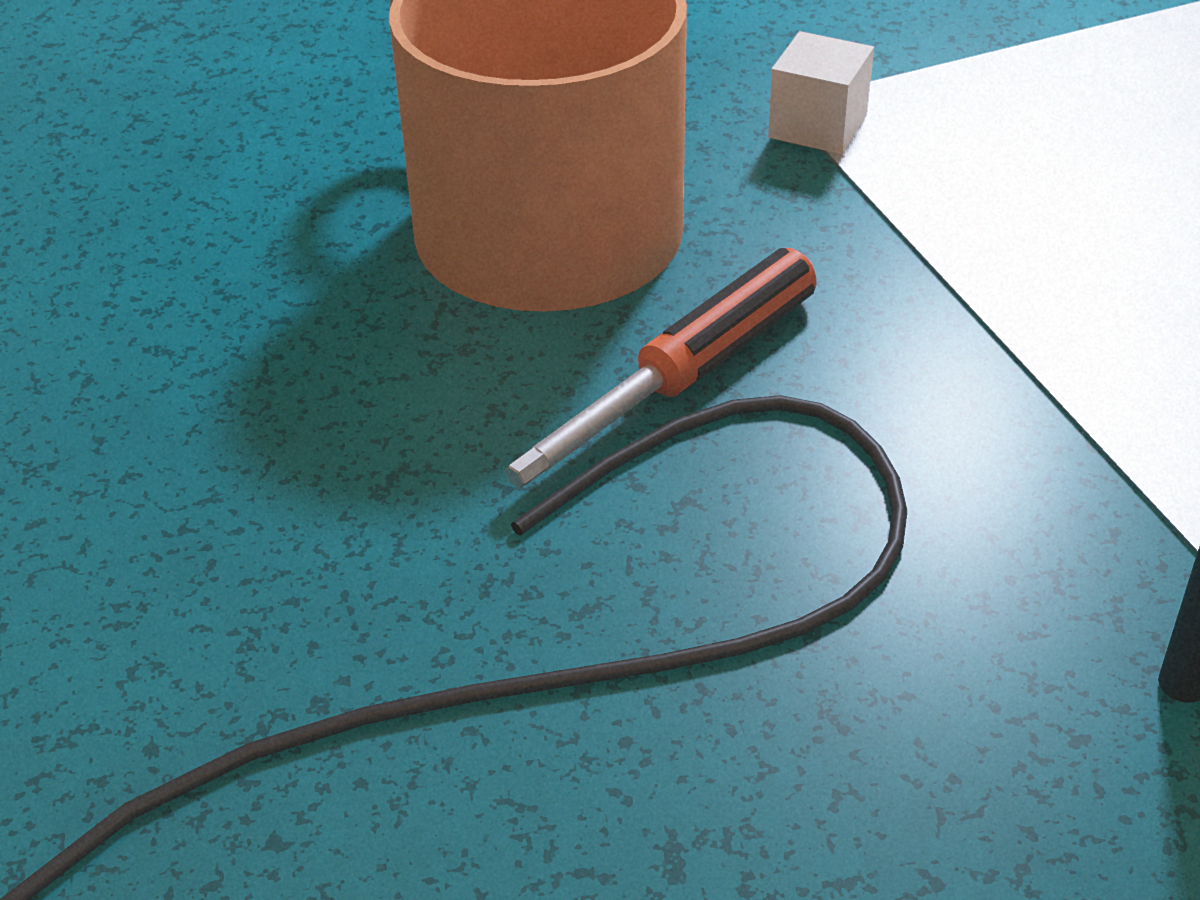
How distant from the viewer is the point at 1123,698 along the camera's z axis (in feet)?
1.383

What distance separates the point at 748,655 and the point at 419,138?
19.1 cm

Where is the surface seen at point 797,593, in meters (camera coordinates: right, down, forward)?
(0.052, 0.037, 0.449)

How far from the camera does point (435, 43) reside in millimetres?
550

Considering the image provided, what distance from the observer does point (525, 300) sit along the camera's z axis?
0.536m

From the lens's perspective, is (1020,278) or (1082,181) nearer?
(1020,278)

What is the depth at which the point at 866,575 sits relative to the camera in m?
0.448

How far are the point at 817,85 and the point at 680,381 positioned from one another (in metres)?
0.144

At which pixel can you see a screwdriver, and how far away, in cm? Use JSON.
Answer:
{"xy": [685, 352], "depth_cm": 49.7}

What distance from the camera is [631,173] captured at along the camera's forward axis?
1.687 feet

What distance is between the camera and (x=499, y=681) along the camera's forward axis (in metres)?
0.424

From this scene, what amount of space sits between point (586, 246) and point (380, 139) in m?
0.125

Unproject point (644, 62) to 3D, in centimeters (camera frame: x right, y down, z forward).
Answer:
(1.3, -11.1, 49.3)

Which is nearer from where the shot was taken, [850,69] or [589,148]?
[589,148]

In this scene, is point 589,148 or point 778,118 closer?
point 589,148

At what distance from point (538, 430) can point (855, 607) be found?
0.109 metres

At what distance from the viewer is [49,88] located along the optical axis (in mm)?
642

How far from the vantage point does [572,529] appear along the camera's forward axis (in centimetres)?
46.8
